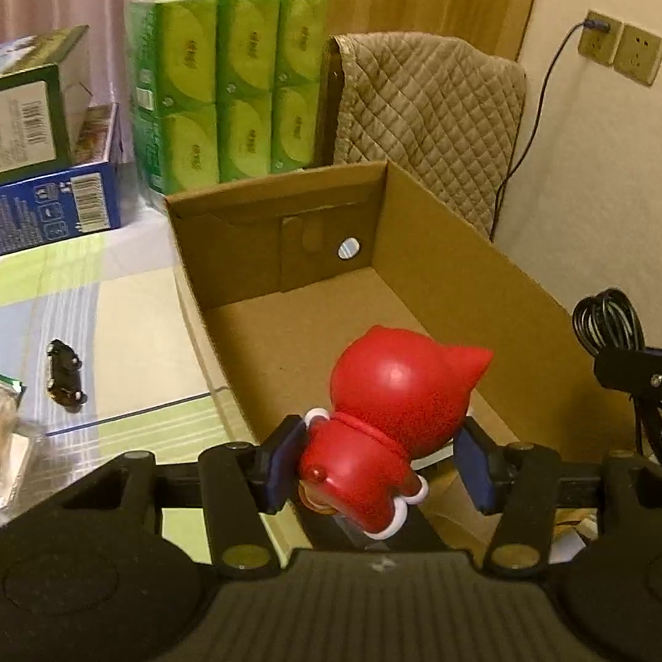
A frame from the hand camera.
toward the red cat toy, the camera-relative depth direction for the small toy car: closer
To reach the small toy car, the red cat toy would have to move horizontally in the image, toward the left.
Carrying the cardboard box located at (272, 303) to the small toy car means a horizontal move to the left in the frame.
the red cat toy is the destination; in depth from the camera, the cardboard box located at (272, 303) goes closer
